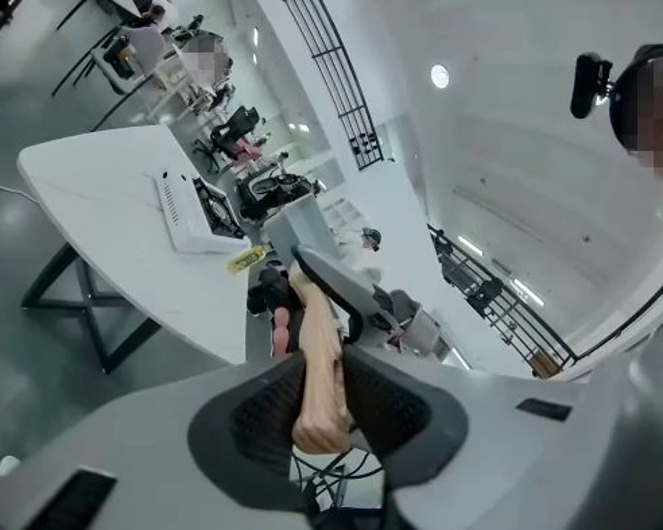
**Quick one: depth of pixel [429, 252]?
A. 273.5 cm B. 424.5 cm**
A

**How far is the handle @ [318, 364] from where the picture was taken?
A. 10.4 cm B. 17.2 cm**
A

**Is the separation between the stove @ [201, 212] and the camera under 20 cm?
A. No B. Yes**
A

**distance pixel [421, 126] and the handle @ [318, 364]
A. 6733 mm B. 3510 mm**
A

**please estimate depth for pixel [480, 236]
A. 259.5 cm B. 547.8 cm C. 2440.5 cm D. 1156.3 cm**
B

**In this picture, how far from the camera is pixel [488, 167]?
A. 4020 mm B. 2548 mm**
A

